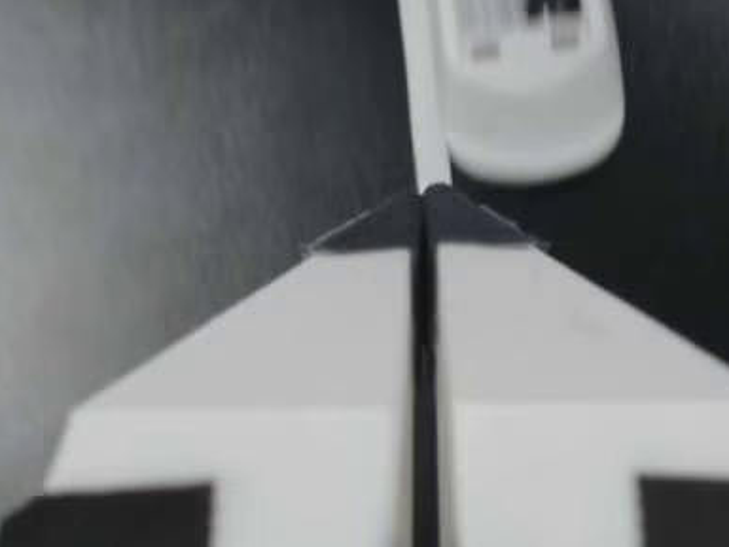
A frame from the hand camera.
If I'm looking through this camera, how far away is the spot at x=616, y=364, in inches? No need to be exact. Depth: 3 inches.
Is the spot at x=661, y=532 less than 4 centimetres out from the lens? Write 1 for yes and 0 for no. 0
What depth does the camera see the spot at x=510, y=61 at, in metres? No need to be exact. It's roughly 0.29 metres from the lens.
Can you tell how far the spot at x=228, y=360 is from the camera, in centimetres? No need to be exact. About 8 centimetres.
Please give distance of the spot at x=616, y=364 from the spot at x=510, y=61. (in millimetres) 228 millimetres or so.
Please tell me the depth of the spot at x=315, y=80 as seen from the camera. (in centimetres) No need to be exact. Roughly 32 centimetres from the viewpoint.
